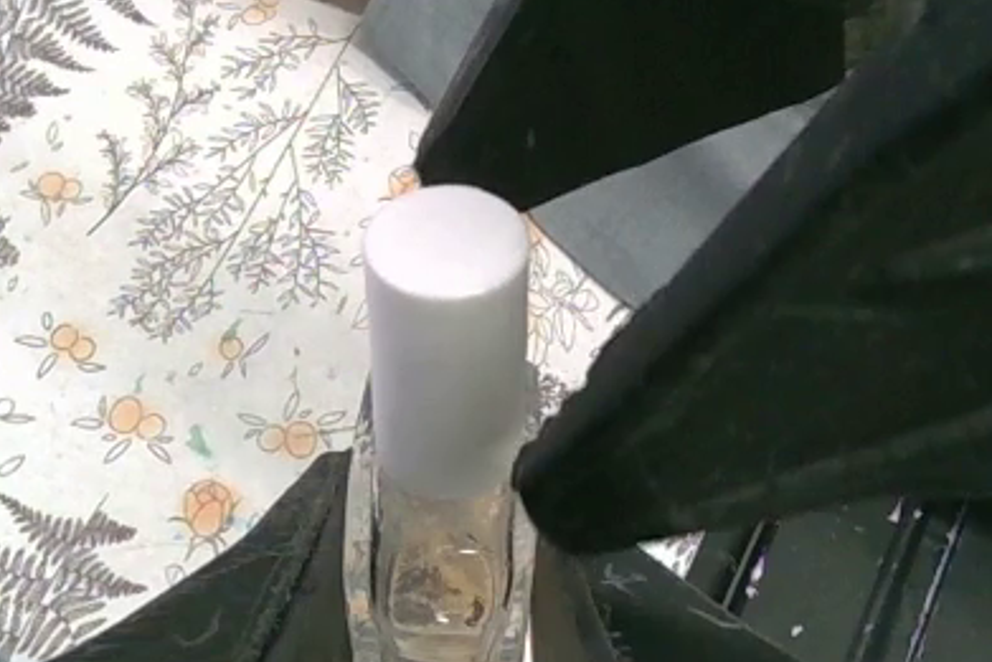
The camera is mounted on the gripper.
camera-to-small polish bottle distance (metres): 0.11
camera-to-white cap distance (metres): 0.10
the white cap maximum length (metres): 0.03
